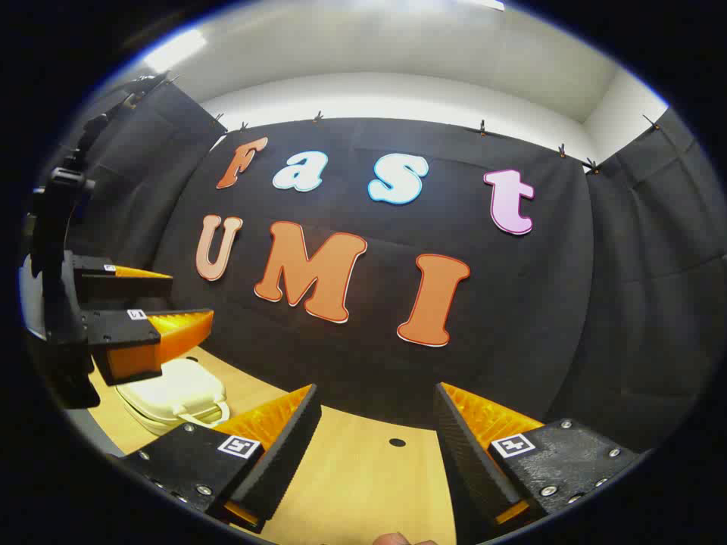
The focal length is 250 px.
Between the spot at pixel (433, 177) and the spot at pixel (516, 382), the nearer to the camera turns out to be the spot at pixel (516, 382).
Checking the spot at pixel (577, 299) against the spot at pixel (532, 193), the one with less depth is the spot at pixel (577, 299).
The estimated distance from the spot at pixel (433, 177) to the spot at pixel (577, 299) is 66.4cm.
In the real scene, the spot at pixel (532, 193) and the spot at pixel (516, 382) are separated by 71.0cm, point to point.
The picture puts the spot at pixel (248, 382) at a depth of 77.3cm.
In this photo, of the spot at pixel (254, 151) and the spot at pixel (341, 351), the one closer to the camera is the spot at pixel (341, 351).
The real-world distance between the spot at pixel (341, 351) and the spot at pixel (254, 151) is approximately 114.1cm.
